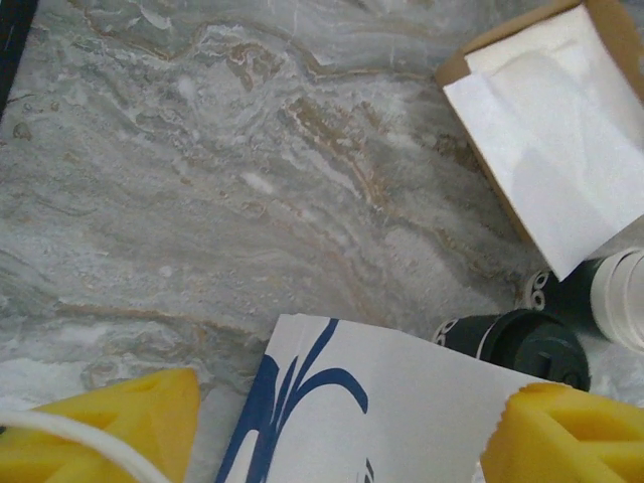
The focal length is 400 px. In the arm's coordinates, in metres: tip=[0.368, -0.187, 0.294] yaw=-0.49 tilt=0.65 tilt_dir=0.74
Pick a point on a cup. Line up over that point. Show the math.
Cup: pixel (524, 341)
Where the gripper would land: (257, 328)
Error right in the image ≈ 0.180 m
Error up in the image ≈ -0.006 m
Image right, in the arm's axes = (cos(yaw), sin(yaw)) = (cos(-0.49), sin(-0.49)) = (0.882, -0.471)
Image up, in the arm's axes = (-sin(yaw), cos(yaw)) = (0.471, 0.882)
Move = error right * image right + error up * image up = 0.180 * (0.882, -0.471) + (-0.006) * (0.471, 0.882) = (0.156, -0.090) m
New position = tip + move = (0.368, -0.187) + (0.156, -0.090) = (0.524, -0.277) m
Length of the move = sqrt(0.156^2 + (-0.090)^2) = 0.180 m
Already lined up (within 0.02 m)? 0.180 >= 0.02, so no
